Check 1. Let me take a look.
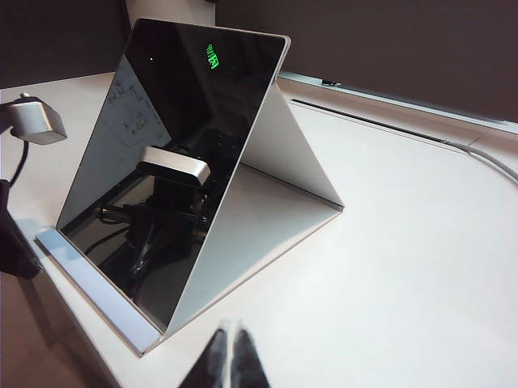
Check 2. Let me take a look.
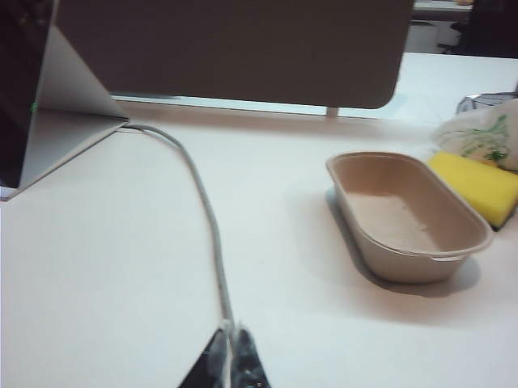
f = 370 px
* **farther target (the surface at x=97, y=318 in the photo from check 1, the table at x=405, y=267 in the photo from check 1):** The table at x=405, y=267 in the photo from check 1.
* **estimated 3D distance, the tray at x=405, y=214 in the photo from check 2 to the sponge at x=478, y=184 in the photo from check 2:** 9.4 cm.
